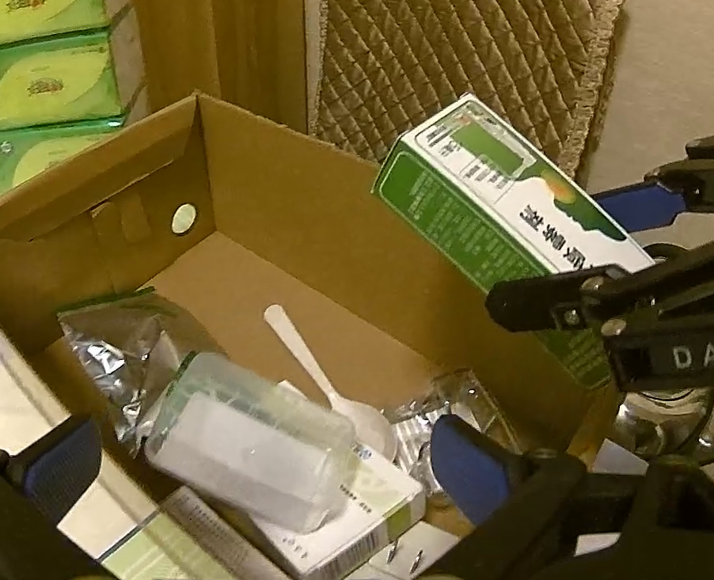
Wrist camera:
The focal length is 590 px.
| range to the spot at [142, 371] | 12.1 in. |
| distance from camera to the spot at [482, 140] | 8.4 in. |
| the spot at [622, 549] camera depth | 2.6 in. |
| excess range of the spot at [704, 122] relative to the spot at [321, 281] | 7.5 in. |
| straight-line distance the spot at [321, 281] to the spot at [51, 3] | 12.0 in. |
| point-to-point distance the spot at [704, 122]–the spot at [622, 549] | 28.4 in. |
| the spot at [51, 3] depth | 14.8 in. |
